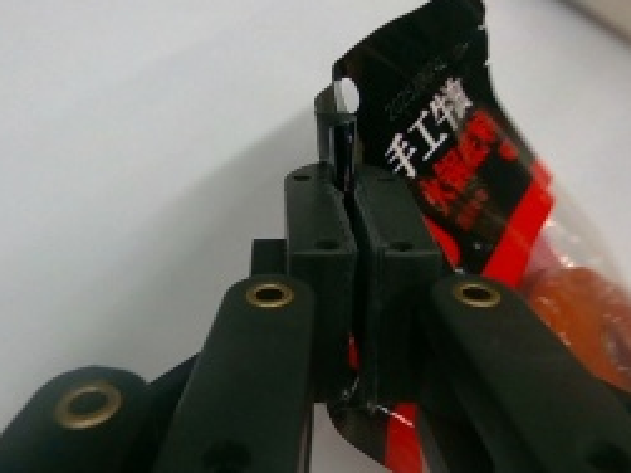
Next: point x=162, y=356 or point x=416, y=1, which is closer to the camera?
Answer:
Going with point x=162, y=356.
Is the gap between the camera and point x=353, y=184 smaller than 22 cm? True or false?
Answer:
True.
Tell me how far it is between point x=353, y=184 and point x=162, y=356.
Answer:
Approximately 7.0 cm.
